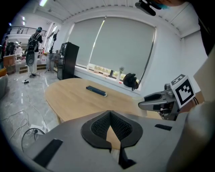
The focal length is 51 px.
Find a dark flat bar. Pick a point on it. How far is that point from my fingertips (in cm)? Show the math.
Where the fingertips would meet: at (112, 108), depth: about 11.0 cm
Dark flat bar: at (96, 90), depth: about 39.6 cm
Forward = object depth - fingertip depth = 39.6 - 11.0 = 28.6 cm
Right of the fingertips: about -10.7 cm
Down from the fingertips: about -0.9 cm
Total distance = sqrt(forward^2 + right^2 + down^2) = sqrt(28.6^2 + (-10.7)^2 + (-0.9)^2) = 30.5 cm
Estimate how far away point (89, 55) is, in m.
1.50
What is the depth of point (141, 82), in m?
1.30
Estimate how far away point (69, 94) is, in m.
0.27
